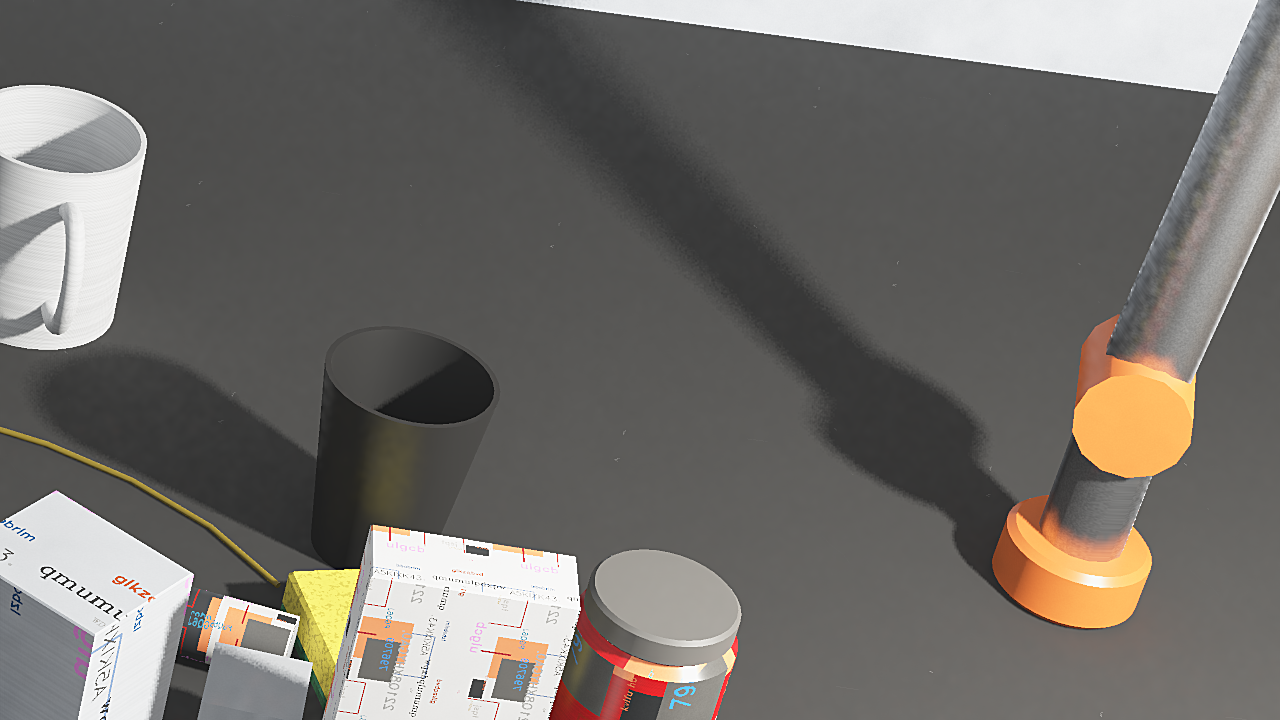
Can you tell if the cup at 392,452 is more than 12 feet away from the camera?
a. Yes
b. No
b
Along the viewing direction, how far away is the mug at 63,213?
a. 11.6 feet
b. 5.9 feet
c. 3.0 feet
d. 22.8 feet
b
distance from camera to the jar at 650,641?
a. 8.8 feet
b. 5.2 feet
b
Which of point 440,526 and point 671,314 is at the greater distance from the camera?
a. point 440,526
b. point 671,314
b
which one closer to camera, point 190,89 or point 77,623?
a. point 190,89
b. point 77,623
b
